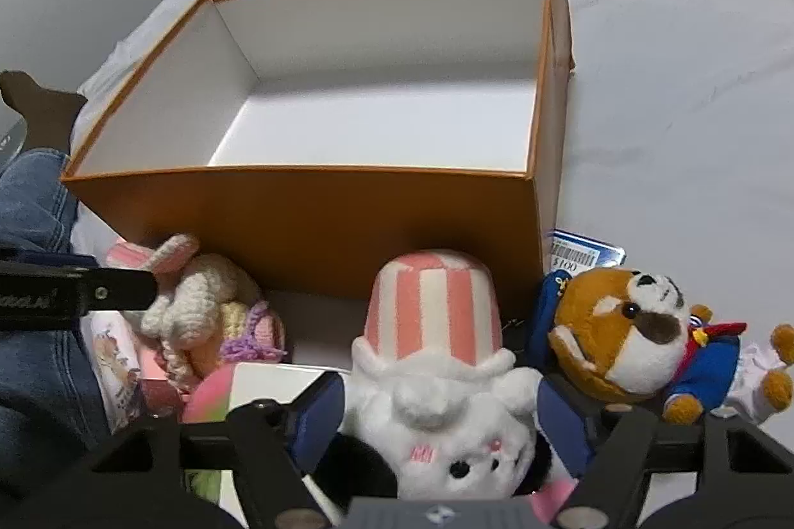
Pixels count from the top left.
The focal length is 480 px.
- After a horizontal mirror of the image, is the striped pink-and-white toy near (431, 301) found to the right or left of the plush near (627, 339)?
(A) left
(B) right
- (B)
- In 'from the camera, the plush near (627, 339) is on the ___ of the striped pink-and-white toy near (431, 301)', which option is correct, left or right?
(A) right
(B) left
- (A)
